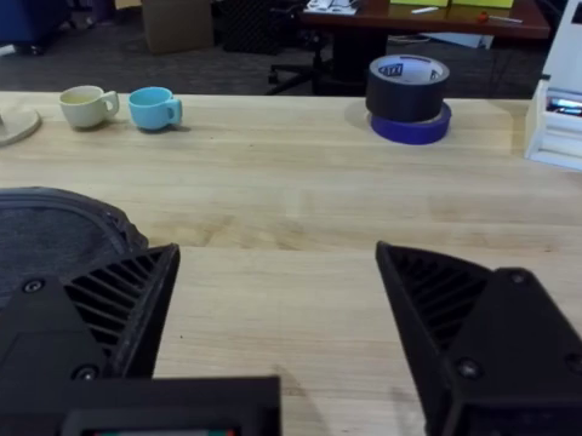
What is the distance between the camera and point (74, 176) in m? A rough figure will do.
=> approx. 0.48 m
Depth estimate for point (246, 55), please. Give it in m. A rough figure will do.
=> approx. 3.06 m
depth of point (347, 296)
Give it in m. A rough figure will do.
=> approx. 0.36 m
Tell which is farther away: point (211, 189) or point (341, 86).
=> point (341, 86)
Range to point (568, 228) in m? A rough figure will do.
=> approx. 0.43 m
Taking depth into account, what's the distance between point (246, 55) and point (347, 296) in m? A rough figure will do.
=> approx. 2.98 m
